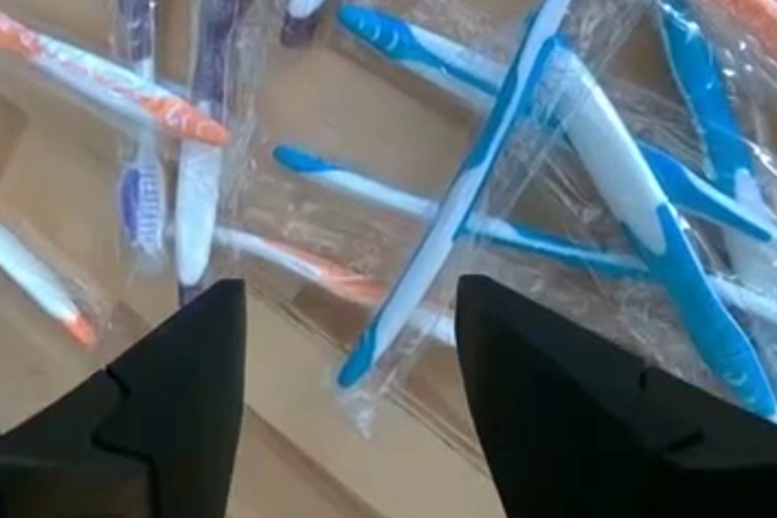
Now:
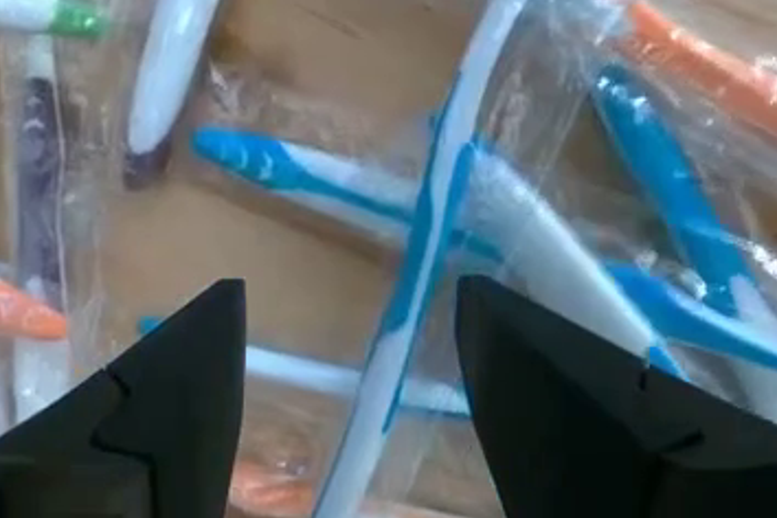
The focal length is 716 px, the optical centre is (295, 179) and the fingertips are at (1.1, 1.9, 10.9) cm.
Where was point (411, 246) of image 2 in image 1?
[494, 113]
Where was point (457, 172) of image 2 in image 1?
[538, 60]
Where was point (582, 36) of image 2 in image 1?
out of view
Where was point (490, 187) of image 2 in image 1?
[561, 74]
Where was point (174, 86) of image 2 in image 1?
out of view
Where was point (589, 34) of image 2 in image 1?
out of view
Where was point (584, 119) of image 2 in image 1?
[647, 32]
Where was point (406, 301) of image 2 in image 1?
[483, 151]
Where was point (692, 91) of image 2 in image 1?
[734, 21]
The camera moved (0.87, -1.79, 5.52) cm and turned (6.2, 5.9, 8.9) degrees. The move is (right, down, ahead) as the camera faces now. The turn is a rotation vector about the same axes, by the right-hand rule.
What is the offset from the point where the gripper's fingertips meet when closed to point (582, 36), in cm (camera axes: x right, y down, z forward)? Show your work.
Match in image 1: out of view, so can't triangulate
Depth by eye: about 13.7 cm
Right of the camera = (x - centre x) * depth / focal length = (582 - 295) * 13.7 / 716 = 5.5 cm
Down from the camera = (y - centre y) * depth / focal length = (36 - 179) * 13.7 / 716 = -2.7 cm
From the fingertips = (right, down, depth) - fingertips = (5.5, -2.7, 13.7) - (1.1, 1.9, 10.9) = (4.4, -4.6, 2.8) cm
Between the fingers? no
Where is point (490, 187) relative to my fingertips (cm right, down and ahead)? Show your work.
Match in image 1: (561, 74)
Lens distortion: small
Without the rotation = (561, 74) rotated by (-6.2, -5.9, -8.9) degrees = (465, 121)
Shift in y = 121 - 187 = -66 px
Pixels from centre = 121 - 179 = -58 px
Depth = (focal length * move down - pixels from centre * move ahead) / shift = (716 * (-1.79) - (-58) * 5.52) / (-66) = (-1281.64 - (-320.16)) / (-66) = -961.48 / (-66) = 14.6 cm
Right of the camera = (x - centre x) * depth / focal length = (490 - 295) * 14.6 / 716 = 4.0 cm
Down from the camera = (y - centre y) * depth / focal length = (187 - 179) * 14.6 / 716 = 0.2 cm
From the fingertips = (right, down, depth) - fingertips = (4.0, 0.2, 14.6) - (1.1, 1.9, 10.9) = (2.9, -1.7, 3.7) cm
Between the fingers? no
